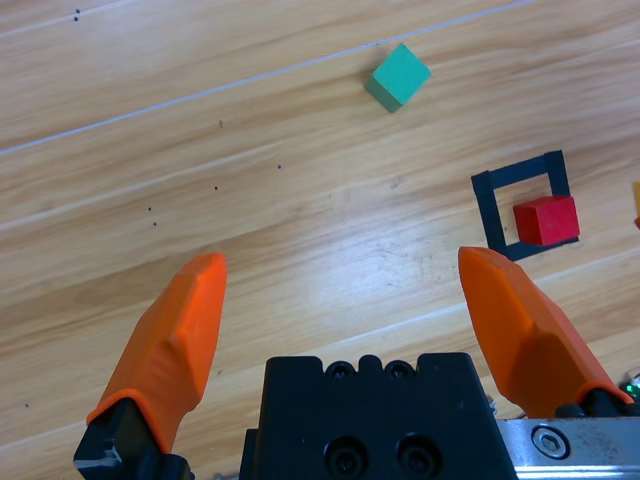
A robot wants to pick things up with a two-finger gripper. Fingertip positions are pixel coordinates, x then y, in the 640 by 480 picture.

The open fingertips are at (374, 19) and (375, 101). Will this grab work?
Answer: No

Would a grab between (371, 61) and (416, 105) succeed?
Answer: Yes

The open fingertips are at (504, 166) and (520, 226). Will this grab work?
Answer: No

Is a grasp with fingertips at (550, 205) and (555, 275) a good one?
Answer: No

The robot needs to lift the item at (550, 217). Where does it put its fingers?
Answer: [[529, 257], [546, 180]]

